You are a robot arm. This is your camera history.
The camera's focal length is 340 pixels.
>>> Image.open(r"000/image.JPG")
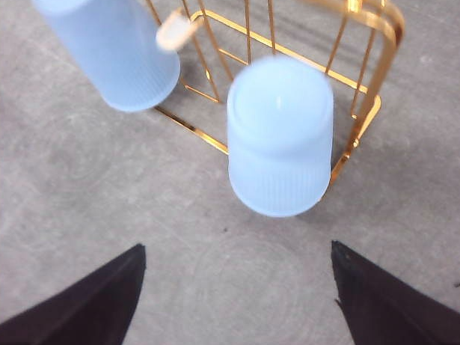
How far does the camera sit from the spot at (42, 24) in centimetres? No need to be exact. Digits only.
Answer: 43
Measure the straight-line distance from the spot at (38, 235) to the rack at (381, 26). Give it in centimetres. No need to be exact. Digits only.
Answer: 34
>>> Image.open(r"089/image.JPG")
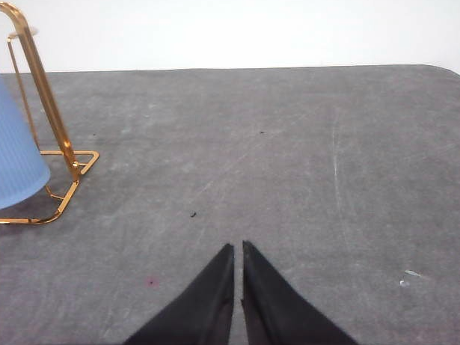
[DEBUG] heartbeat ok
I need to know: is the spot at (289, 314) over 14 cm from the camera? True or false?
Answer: false
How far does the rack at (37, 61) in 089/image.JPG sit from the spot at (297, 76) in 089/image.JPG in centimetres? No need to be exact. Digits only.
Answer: 46
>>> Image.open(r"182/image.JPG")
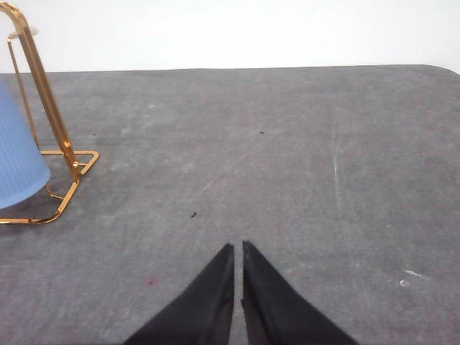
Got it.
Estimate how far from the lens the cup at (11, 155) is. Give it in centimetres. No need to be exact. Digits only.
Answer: 27
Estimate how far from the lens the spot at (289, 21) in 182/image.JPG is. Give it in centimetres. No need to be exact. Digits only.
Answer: 63
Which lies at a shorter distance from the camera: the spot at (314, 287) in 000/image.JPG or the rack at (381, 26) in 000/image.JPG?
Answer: rack at (381, 26) in 000/image.JPG
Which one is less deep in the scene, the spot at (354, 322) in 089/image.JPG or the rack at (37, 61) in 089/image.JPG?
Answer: spot at (354, 322) in 089/image.JPG
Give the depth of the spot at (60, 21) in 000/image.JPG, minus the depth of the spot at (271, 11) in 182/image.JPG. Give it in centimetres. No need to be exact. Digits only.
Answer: -39
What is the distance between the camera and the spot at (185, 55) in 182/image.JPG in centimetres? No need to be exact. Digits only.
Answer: 68
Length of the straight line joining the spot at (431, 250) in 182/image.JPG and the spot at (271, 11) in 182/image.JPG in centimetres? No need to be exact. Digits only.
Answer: 51
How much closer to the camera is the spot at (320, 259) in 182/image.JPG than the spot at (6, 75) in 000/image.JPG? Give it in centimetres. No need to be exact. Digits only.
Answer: 15
